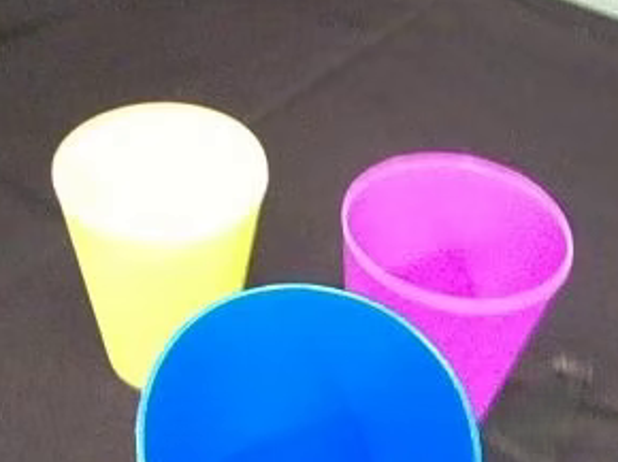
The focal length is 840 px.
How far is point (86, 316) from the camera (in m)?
0.316
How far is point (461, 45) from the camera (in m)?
0.477
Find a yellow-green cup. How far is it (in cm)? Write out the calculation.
Position in the image: (158, 182)
Edges: (80, 263), (261, 206)
Span in the image = √((261 - 80)² + (263 - 206)²) = 190 px
Real span ≈ 5.7 cm
Depth = focal length · real span / span in the image = 840 · 5.7 / 190 = 25.2 cm
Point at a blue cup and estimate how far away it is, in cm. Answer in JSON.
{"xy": [310, 460], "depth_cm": 18.7}
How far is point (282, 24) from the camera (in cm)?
49.2
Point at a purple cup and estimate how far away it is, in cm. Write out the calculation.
Position in the image: (457, 241)
Edges: (373, 167), (534, 325)
Span in the image = √((534 - 373)² + (325 - 167)²) = 226 px
Real span ≈ 6.6 cm
Depth = focal length · real span / span in the image = 840 · 6.6 / 226 = 24.5 cm
